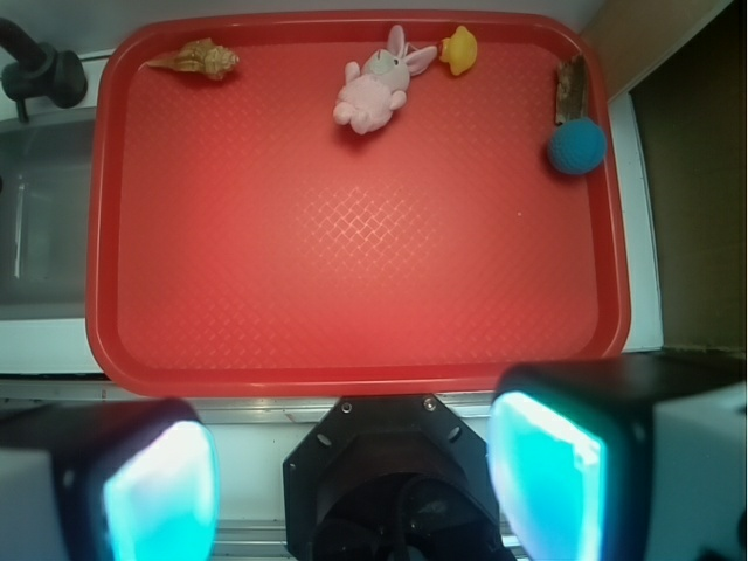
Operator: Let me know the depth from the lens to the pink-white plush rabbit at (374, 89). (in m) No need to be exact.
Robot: Close to 0.27 m.
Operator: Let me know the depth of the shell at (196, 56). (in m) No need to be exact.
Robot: Close to 0.28 m.
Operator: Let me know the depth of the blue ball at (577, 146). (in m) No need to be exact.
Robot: Close to 0.29 m.
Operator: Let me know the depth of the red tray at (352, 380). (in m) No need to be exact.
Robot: Close to 0.28 m.
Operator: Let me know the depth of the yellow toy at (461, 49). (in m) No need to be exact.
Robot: Close to 0.30 m.
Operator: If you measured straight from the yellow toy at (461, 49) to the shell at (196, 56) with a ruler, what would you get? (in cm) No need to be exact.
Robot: Roughly 21 cm in a straight line.
